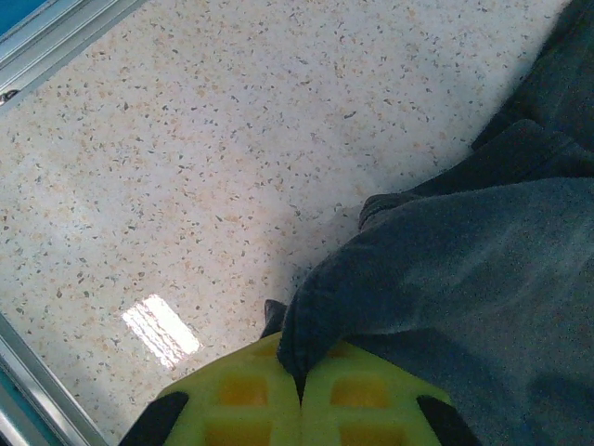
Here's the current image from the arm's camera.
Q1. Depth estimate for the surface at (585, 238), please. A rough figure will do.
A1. 18 centimetres.

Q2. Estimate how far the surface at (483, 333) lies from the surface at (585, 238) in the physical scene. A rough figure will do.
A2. 7 centimetres.

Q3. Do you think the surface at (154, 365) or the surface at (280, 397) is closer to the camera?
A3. The surface at (280, 397).

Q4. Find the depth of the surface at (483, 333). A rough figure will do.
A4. 17 centimetres.

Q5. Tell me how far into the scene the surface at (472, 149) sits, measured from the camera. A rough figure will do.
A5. 22 centimetres.

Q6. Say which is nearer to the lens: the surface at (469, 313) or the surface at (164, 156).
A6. The surface at (469, 313).

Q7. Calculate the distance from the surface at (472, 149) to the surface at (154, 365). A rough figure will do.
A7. 23 centimetres.

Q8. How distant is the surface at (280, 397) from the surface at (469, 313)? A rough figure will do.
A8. 13 centimetres.

